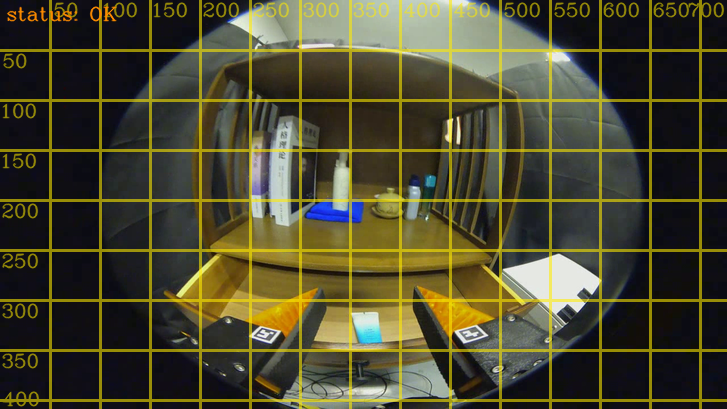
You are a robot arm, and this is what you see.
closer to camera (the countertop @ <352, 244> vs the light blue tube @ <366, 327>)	The light blue tube.
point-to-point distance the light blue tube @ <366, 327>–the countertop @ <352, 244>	173 mm.
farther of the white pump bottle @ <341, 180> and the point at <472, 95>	The white pump bottle @ <341, 180>.
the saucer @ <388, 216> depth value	493 mm.
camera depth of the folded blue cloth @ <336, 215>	450 mm.
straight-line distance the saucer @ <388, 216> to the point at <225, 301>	453 mm.
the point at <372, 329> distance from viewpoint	236 mm.
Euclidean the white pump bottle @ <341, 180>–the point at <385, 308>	362 mm.
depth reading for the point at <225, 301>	229 mm.
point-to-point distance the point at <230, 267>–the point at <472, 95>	646 mm.
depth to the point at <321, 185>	580 mm.
